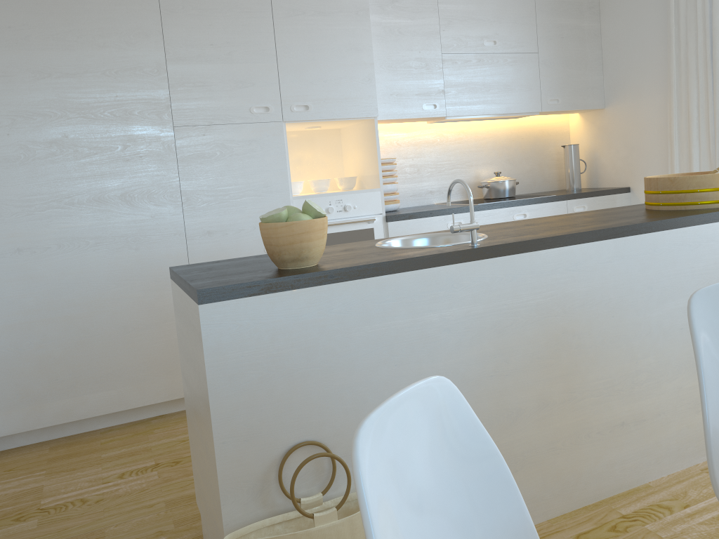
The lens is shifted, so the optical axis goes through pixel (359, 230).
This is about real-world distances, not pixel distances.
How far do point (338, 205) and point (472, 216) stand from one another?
1.78 metres

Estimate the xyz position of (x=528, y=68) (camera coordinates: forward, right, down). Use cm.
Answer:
(442, 120, -115)

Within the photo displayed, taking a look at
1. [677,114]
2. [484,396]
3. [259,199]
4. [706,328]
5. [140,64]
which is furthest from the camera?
[677,114]

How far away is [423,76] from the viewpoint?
4.08 m

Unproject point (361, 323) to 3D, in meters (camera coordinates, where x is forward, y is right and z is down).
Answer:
(1.78, 0.01, 0.27)

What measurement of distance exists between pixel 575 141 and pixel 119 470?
4.04 meters

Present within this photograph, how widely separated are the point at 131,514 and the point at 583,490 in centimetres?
167

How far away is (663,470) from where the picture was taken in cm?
229

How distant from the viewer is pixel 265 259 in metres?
2.12

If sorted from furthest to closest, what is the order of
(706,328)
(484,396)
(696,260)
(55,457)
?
(55,457) > (696,260) > (484,396) > (706,328)

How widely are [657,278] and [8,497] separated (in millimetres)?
2728

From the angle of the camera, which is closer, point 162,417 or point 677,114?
point 162,417

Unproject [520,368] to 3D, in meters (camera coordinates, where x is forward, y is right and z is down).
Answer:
(2.01, 0.52, 0.45)

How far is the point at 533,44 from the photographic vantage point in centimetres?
443

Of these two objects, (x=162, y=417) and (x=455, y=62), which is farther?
(x=455, y=62)

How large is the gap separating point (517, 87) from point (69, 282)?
3.13 meters

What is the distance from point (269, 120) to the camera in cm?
348

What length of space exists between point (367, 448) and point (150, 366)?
2782mm

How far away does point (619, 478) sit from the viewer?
2.21 meters

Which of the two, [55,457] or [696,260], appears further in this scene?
[55,457]

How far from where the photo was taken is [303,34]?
139 inches

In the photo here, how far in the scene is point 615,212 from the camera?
106 inches

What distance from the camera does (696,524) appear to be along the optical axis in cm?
199
